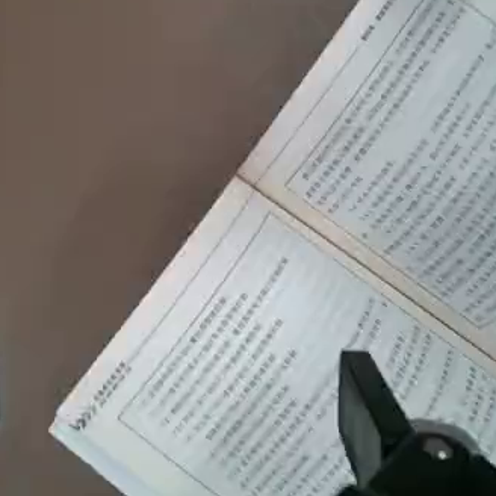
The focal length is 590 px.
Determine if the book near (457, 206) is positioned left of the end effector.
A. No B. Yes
A

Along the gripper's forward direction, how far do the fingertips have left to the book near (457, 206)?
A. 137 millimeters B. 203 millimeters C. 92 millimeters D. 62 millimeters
A

